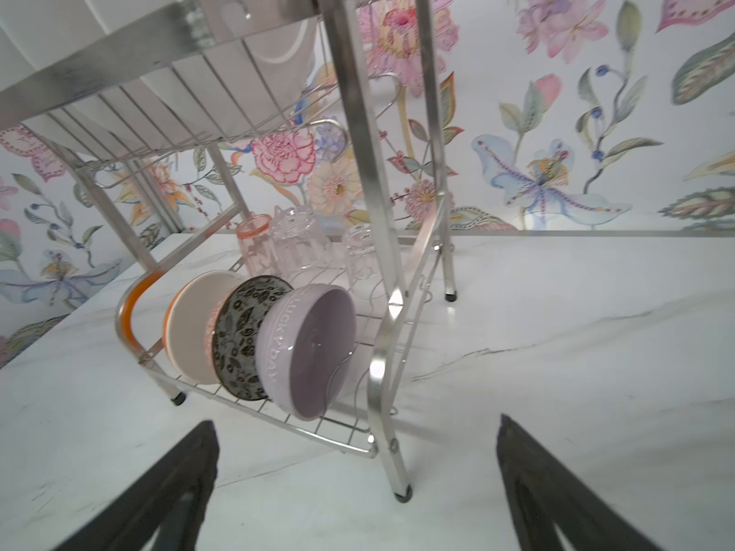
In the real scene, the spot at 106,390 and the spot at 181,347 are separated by 0.267 m, point to point.
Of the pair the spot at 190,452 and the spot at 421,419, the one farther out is the spot at 421,419.
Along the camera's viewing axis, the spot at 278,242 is 0.407 m out.
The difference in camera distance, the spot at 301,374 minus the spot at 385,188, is 0.094 m.
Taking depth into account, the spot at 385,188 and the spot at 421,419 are 0.236 m apart.
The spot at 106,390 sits 0.448 m from the camera.
